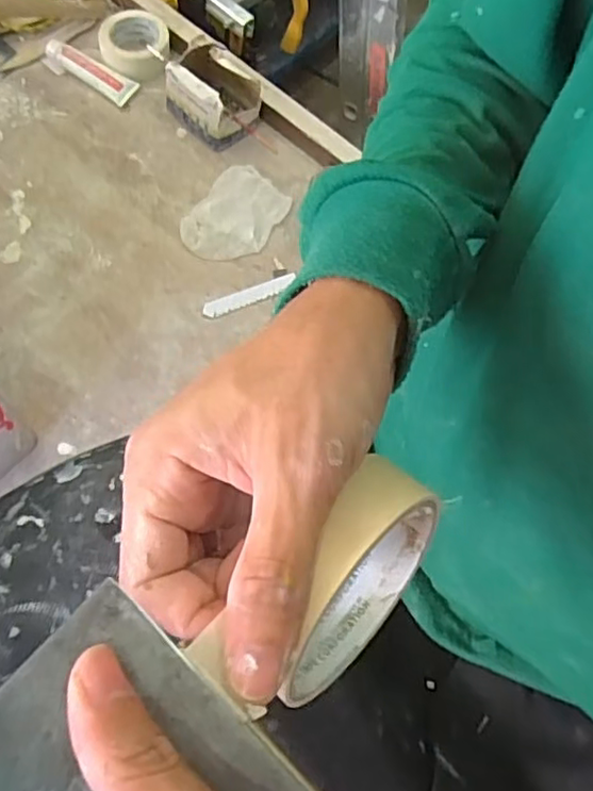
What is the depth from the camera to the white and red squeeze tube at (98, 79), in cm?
103.7
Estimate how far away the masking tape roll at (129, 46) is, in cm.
105.0
